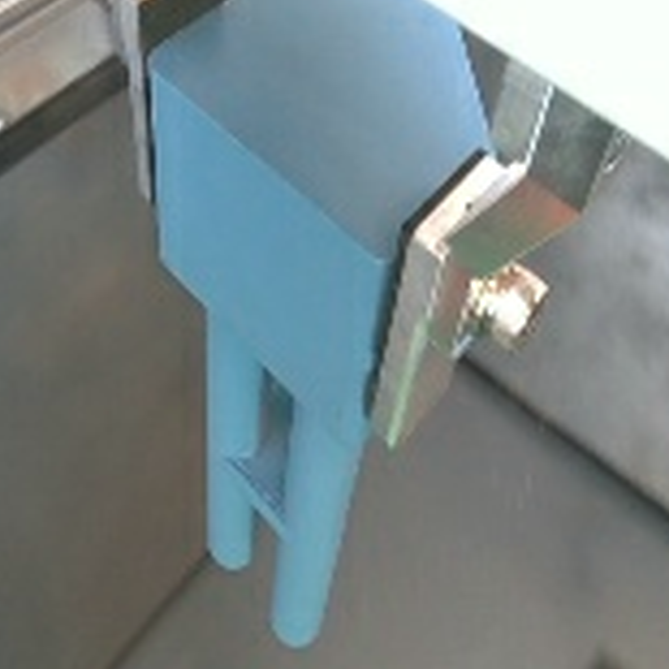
Which sits closer to the camera, pixel (390, 282) or pixel (632, 485), in this frame? Tell me briefly.
That would be pixel (390, 282).
Which sits closer to the camera, pixel (386, 593) or pixel (230, 148), in this frame? Tell me briefly.
That would be pixel (230, 148).
Tell me the distance from the camera to pixel (636, 632). Tell me briefly.
It's 0.435 m away.
In this photo, does pixel (632, 269) lie less than 0.3 m from the point the shot was taken from?
no
Report the depth value at pixel (524, 533). Tell me briefly.
Maybe 0.463 m.
